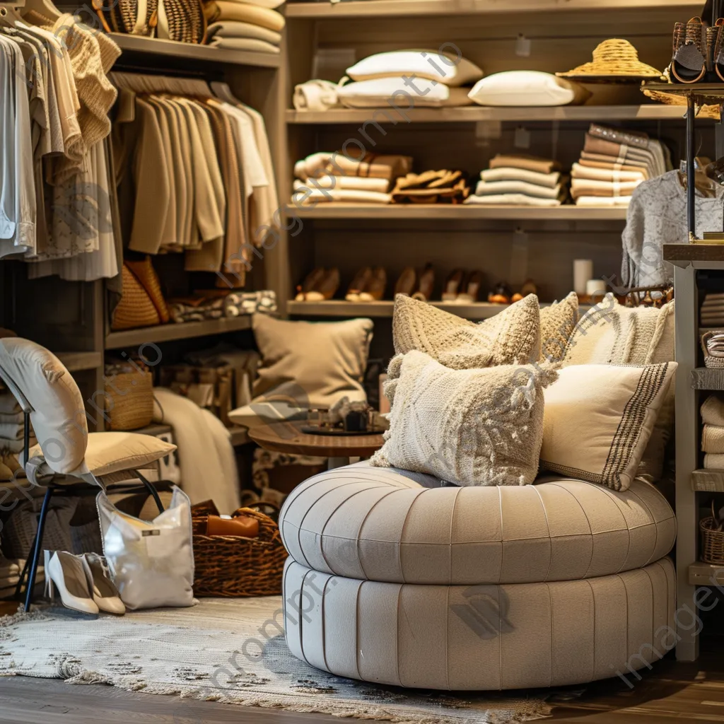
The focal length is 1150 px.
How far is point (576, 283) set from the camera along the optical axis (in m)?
5.10

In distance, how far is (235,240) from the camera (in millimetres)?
4941

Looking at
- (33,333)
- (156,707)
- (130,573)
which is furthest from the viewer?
(33,333)

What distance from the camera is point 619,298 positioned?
13.2 feet

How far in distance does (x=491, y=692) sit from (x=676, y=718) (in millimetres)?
439

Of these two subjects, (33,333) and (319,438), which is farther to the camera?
(33,333)

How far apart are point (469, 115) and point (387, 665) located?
288 cm

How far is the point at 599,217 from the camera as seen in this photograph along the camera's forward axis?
15.8ft

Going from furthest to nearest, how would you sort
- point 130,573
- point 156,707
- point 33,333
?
point 33,333 → point 130,573 → point 156,707

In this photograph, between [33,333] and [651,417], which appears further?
[33,333]

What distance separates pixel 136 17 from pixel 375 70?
1.05 m

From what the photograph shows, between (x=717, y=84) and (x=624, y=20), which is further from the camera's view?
(x=624, y=20)

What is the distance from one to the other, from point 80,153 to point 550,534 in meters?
2.18

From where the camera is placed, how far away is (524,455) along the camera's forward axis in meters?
2.96

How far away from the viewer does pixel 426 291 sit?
527cm

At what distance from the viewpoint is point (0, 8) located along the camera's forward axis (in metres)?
3.85

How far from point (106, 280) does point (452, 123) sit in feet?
6.29

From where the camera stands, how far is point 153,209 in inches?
179

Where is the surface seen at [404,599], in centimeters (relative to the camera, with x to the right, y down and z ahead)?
(10, 57, 274)

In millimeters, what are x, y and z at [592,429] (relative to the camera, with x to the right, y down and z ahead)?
(606, 177, 3010)

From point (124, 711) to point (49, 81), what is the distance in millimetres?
2094

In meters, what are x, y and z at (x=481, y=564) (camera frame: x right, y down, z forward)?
(0.28, 0.48, 2.72)

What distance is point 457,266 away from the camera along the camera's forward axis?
5.45 m
